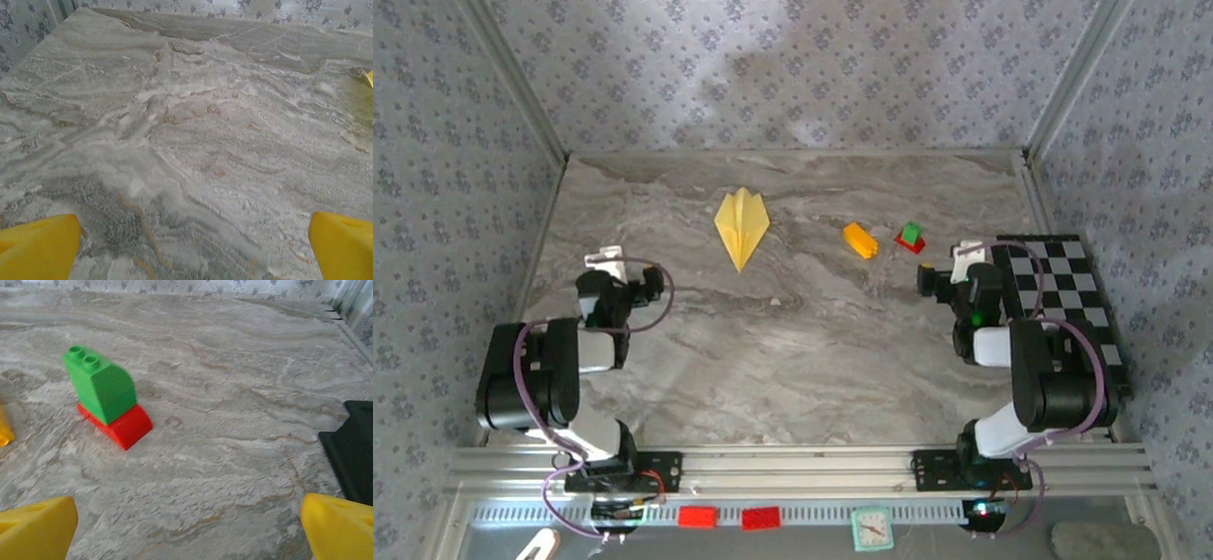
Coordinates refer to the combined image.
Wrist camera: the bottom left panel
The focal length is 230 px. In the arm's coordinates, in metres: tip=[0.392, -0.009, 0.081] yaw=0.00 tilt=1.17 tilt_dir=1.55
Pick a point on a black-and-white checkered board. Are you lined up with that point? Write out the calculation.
Black-and-white checkered board: pixel (352, 449)
Spot straight below the gripper: (185, 545)
Gap right in the image ≈ 0.121 m
Gap up in the image ≈ 0.057 m
Image right, in the arm's axes = (cos(yaw), sin(yaw)) = (cos(0.00), sin(0.00)) = (1.000, 0.000)
Image up, in the arm's axes = (-sin(yaw), cos(yaw)) = (0.000, 1.000)
Move = gap right × image right + gap up × image up = 0.121 × (1.000, 0.000) + 0.057 × (0.000, 1.000) = (0.121, 0.057) m
New position = tip + move = (0.392, -0.009) + (0.121, 0.057) = (0.513, 0.048) m
Length of the move = √(0.121² + 0.057²) = 0.134 m
Lined up (within 0.02 m)? 0.134 ≥ 0.02, so no
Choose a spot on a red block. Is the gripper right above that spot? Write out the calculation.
Red block: pixel (131, 428)
Spot straight below the gripper: (185, 545)
Gap right in the image ≈ -0.043 m
Gap up in the image ≈ 0.080 m
Image right, in the arm's axes = (cos(yaw), sin(yaw)) = (cos(0.00), sin(0.00)) = (1.000, 0.000)
Image up, in the arm's axes = (-sin(yaw), cos(yaw)) = (0.000, 1.000)
Move = gap right × image right + gap up × image up = -0.043 × (1.000, 0.000) + 0.080 × (0.000, 1.000) = (-0.043, 0.080) m
New position = tip + move = (0.392, -0.009) + (-0.043, 0.080) = (0.349, 0.071) m
Length of the move = √((-0.043)² + 0.080²) = 0.091 m
Lined up (within 0.02 m)? 0.091 ≥ 0.02, so no
